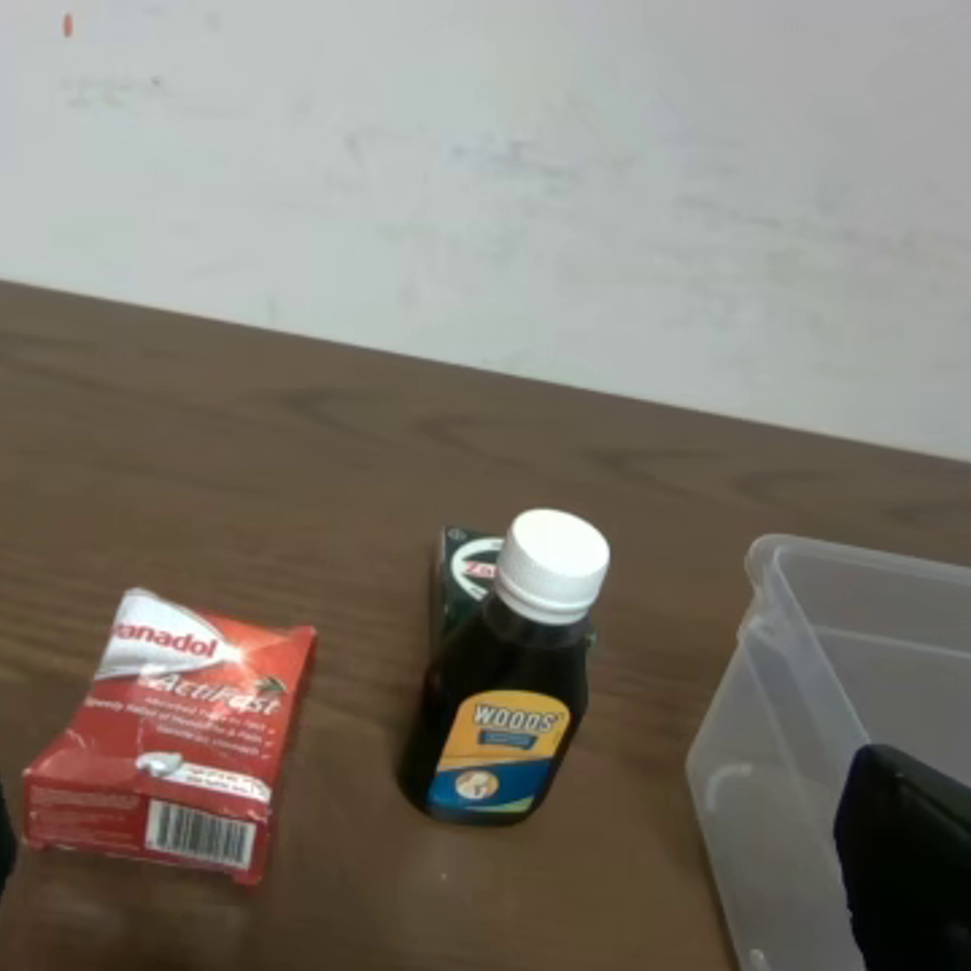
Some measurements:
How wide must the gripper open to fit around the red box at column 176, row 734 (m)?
~0.063 meters
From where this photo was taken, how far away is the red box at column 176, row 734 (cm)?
~25.5 centimeters
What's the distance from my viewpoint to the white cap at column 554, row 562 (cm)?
~24.4 centimeters
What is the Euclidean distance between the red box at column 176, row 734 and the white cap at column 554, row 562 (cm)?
~12.0 centimeters
